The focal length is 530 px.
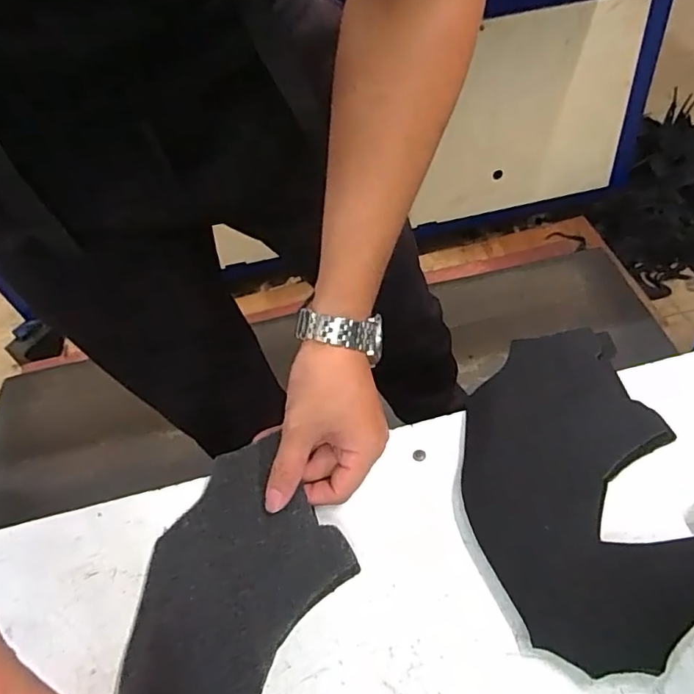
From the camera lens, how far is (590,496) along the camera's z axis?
0.35 metres

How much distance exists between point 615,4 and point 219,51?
1.23 meters

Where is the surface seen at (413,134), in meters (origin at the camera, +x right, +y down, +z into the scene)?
(0.045, -0.135, 0.350)

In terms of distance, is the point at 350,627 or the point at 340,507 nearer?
the point at 350,627

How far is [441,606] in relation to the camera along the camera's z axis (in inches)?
13.23

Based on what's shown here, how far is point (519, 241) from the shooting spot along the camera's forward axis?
1553 mm

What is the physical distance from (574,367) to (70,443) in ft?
3.80

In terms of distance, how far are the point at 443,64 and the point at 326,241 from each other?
0.443 ft

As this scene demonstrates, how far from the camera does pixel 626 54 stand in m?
1.32

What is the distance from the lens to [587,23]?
1.25m

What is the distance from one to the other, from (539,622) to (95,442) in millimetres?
1170

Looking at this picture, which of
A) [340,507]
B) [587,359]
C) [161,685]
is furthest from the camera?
[587,359]

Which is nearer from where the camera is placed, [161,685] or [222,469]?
[161,685]

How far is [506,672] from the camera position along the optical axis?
30.5 centimetres

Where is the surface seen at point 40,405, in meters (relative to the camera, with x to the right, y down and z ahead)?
(-0.700, 0.143, 1.303)

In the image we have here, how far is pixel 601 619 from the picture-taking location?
0.31 meters

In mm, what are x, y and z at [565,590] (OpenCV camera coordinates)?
(142, 158, 322)

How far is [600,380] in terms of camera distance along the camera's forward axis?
42.4 cm

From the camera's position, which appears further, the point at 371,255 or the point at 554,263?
the point at 554,263

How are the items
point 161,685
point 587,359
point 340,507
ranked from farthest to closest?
point 587,359 → point 340,507 → point 161,685

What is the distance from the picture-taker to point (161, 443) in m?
1.26

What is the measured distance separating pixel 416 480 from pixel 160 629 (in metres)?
0.20

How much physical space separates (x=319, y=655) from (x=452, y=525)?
123 mm
